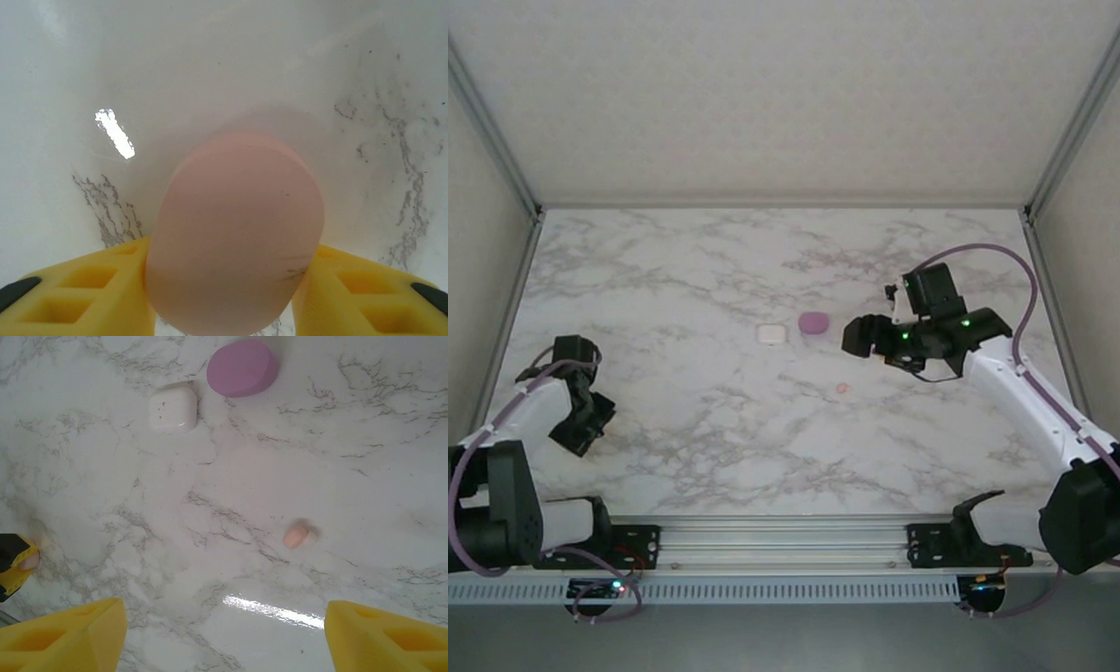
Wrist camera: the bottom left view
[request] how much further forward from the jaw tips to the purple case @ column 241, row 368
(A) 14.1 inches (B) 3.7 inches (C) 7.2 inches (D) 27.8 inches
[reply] C
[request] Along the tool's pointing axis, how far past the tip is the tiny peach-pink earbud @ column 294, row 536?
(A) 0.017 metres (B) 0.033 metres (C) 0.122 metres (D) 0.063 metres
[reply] C
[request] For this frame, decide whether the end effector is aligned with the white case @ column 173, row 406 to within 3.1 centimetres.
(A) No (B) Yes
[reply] A
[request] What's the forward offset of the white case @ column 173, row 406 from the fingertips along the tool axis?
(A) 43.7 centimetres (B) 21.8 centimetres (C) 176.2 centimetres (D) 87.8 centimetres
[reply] B
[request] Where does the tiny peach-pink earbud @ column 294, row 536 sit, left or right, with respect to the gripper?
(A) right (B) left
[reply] A
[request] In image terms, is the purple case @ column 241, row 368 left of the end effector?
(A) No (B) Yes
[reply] A
